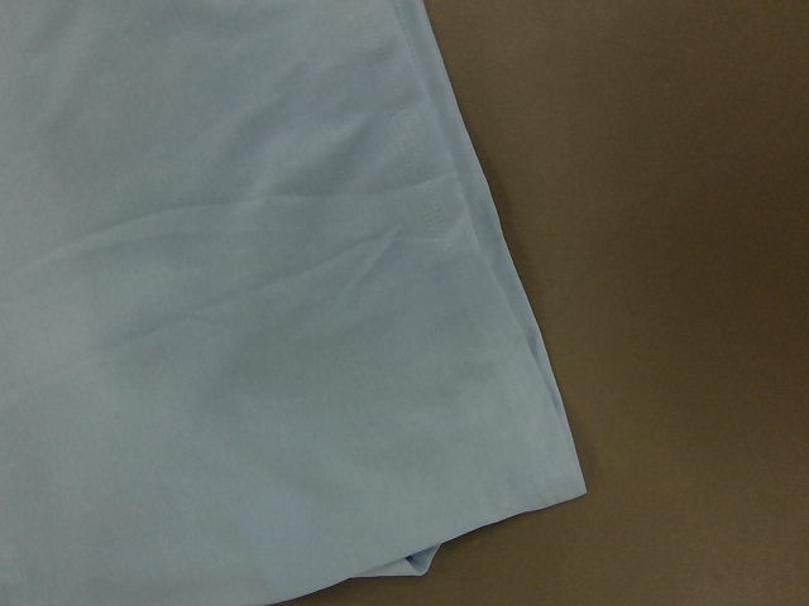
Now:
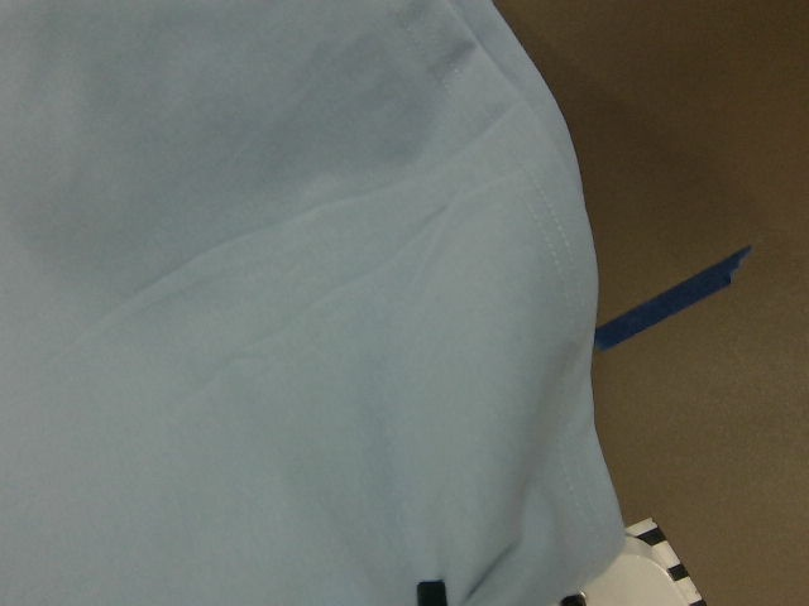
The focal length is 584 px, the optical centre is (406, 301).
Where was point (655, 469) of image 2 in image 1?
out of view
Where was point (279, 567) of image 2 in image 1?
out of view
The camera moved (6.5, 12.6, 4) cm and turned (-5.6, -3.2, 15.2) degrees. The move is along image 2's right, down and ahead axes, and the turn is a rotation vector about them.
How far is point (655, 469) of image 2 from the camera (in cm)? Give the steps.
In image 1: out of view, so can't triangulate
Estimated depth: about 24.2 cm
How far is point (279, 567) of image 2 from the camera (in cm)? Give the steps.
In image 1: out of view, so can't triangulate
Estimated depth: about 23.8 cm
